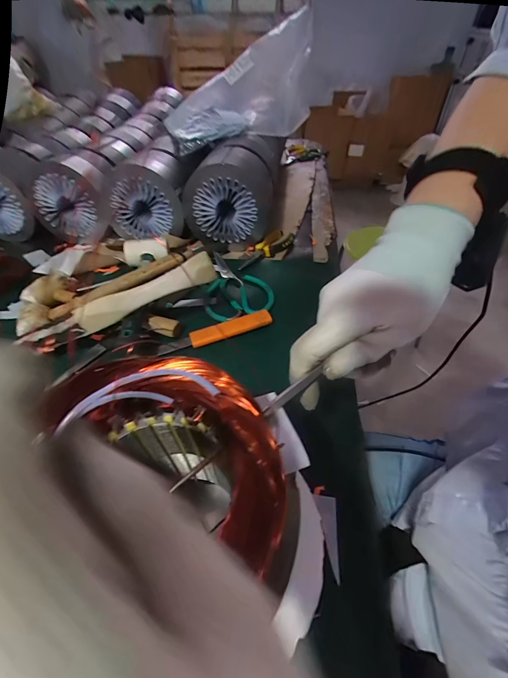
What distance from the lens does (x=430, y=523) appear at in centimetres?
28.3

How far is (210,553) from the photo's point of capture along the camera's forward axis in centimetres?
7.2

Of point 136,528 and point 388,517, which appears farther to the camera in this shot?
point 388,517

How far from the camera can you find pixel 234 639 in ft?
0.189

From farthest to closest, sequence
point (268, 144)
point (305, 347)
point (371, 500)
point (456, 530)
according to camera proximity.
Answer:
point (268, 144) > point (371, 500) > point (456, 530) > point (305, 347)

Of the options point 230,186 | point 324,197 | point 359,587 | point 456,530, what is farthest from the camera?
point 324,197

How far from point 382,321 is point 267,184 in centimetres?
54.5

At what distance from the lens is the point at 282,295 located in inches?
19.05

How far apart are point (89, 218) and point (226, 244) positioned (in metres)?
0.287

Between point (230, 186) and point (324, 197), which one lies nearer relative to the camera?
point (230, 186)

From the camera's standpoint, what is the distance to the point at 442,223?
0.209m

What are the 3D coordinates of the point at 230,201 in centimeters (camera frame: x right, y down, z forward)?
(-4.3, -25.0, 56.0)

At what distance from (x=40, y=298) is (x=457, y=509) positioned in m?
0.582

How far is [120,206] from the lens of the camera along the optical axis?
586mm

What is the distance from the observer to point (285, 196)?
84.0cm

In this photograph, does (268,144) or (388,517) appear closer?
(388,517)

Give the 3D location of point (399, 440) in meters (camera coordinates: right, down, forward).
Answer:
(0.257, 0.179, 0.544)

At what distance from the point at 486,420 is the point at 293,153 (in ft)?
3.692

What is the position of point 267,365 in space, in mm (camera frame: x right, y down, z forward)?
(20, 37, 436)

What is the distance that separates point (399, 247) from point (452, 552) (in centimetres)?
24.9

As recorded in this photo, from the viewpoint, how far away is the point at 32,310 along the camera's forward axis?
434 mm

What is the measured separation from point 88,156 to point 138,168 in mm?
160

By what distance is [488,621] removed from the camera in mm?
206
